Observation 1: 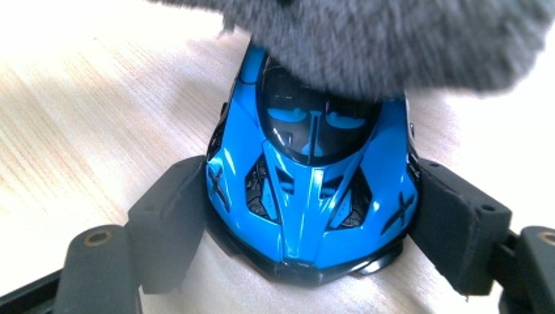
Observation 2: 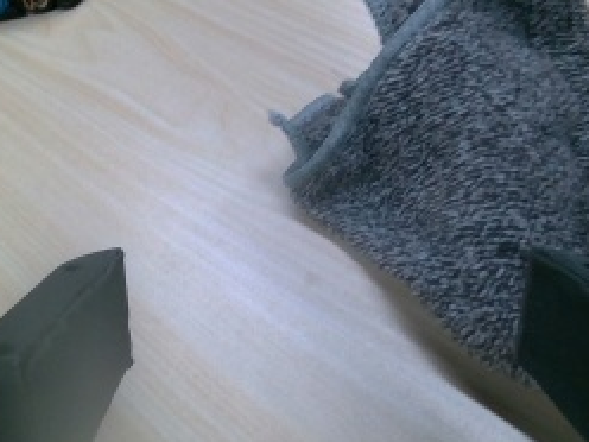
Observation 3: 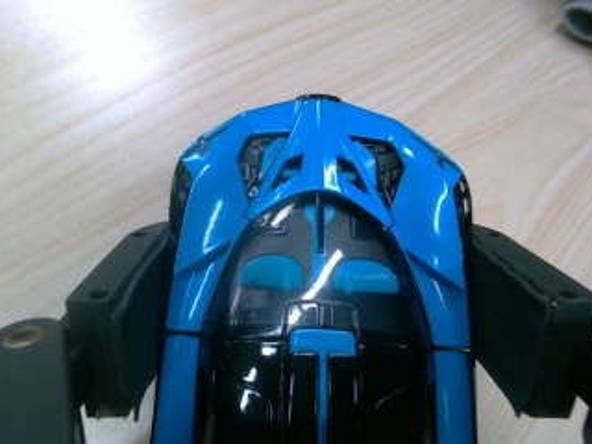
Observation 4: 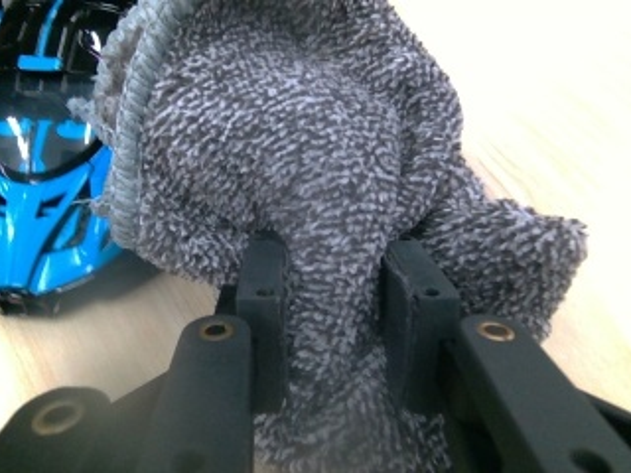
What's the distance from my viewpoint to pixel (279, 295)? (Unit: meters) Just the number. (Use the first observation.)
0.092
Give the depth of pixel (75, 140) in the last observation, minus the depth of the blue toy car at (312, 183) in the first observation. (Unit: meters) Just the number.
0.032
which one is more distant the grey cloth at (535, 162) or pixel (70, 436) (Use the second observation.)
grey cloth at (535, 162)
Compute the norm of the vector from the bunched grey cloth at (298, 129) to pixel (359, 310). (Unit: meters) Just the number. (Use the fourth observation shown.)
0.034
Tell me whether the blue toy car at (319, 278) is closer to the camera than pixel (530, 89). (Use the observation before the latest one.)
yes
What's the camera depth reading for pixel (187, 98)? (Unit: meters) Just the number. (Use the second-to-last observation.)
0.163
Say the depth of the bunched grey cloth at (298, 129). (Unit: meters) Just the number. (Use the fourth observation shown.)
0.077
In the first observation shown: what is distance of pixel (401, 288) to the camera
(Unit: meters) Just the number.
0.092
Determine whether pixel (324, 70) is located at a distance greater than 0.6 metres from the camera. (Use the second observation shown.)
no
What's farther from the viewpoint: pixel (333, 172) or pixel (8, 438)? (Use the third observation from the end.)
pixel (333, 172)
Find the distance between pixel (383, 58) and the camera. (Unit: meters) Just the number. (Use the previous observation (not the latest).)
0.197
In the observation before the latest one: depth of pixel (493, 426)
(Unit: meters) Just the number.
0.119
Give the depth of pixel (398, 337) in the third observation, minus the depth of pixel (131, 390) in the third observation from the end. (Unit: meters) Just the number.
-0.087
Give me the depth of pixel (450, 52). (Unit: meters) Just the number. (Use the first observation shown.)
0.077
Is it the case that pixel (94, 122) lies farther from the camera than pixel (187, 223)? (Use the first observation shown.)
yes
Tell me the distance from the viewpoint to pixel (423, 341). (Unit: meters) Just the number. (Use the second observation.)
0.161
